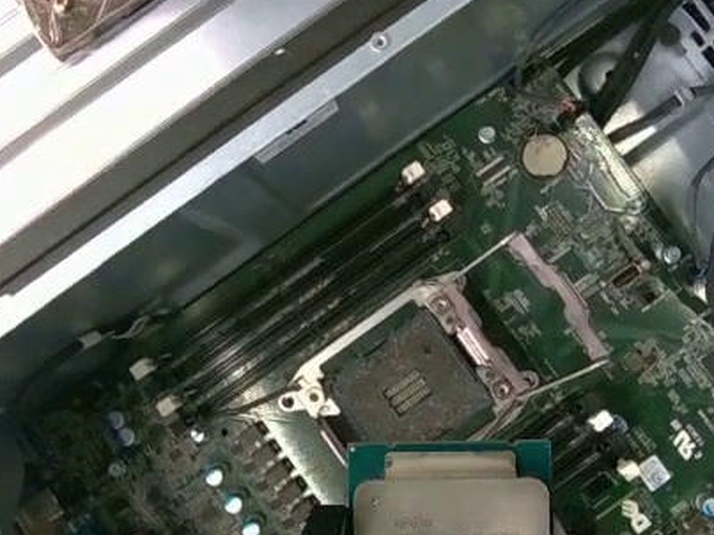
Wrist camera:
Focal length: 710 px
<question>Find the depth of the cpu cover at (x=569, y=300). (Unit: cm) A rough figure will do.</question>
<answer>Approx. 31 cm.</answer>
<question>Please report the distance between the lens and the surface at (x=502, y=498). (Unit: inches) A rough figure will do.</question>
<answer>Approx. 6 in.</answer>
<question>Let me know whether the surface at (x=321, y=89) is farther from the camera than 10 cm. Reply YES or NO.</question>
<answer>YES.</answer>
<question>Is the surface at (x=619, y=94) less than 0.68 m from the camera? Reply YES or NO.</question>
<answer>YES.</answer>
